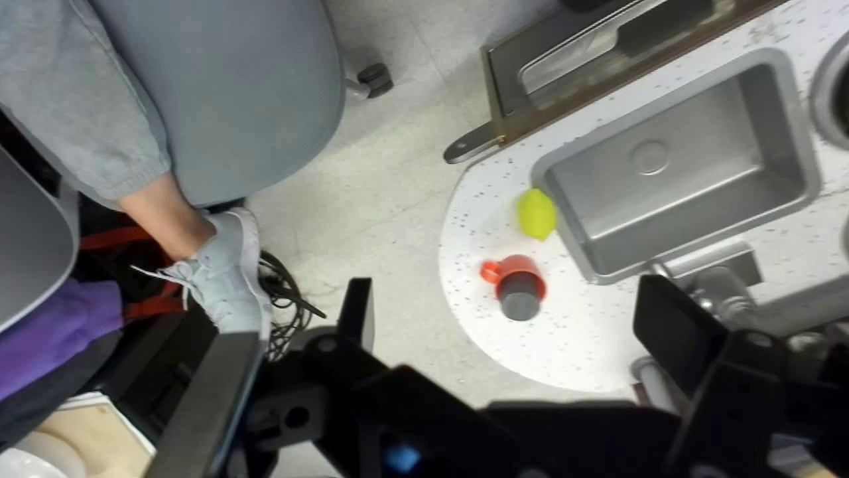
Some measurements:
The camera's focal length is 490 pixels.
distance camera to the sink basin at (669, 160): 0.565 m
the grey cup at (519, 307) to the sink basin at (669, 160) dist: 0.249 m
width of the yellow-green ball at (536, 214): 0.049 m
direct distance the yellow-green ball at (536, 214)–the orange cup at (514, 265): 0.085 m
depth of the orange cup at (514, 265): 0.566 m
